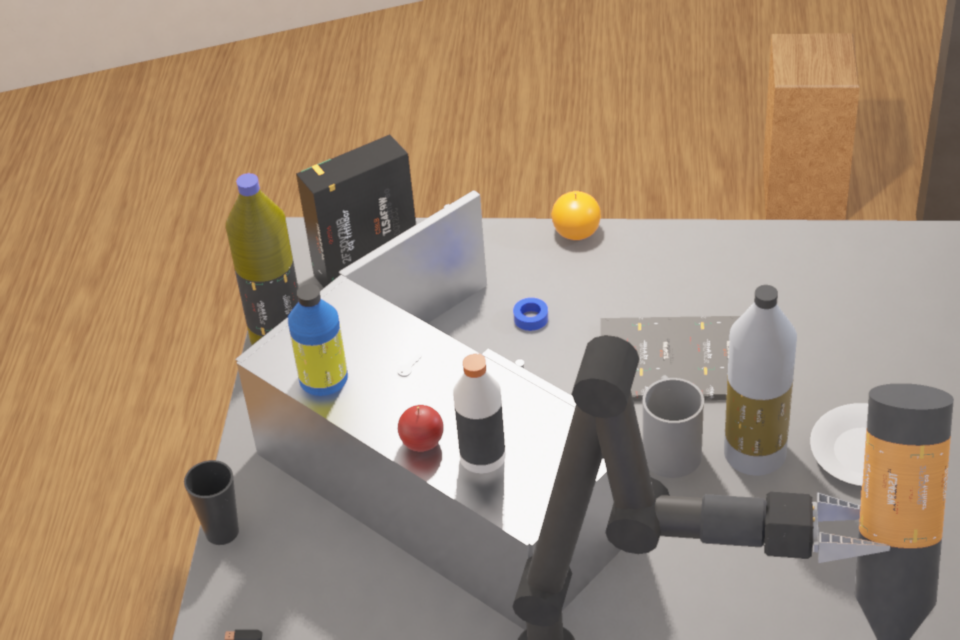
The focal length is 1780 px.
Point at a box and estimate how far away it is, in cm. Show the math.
Location: (355, 205)
Edge pixels: (306, 232), (411, 188)
Apparent size = √((411 - 306)² + (232 - 188)²) = 114 px
Physical size ≈ 17.5 cm
Depth = focal length × physical size / apparent size = 1780 × 17.5 / 114 = 273.2 cm
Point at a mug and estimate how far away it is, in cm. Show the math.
Location: (673, 427)
Edge pixels: (673, 378), (673, 477)
Apparent size = 477 - 378 = 99 px
Physical size ≈ 13.8 cm
Depth = focal length × physical size / apparent size = 1780 × 13.8 / 99 = 248.1 cm
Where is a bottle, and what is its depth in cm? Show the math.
Location: (317, 343)
Edge pixels: (292, 344), (341, 335)
Apparent size = √((341 - 292)² + (344 - 335)²) = 50 px
Physical size ≈ 6.5 cm
Depth = focal length × physical size / apparent size = 1780 × 6.5 / 50 = 231.4 cm
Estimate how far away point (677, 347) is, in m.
2.651
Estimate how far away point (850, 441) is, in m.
2.510
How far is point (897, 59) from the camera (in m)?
4.506
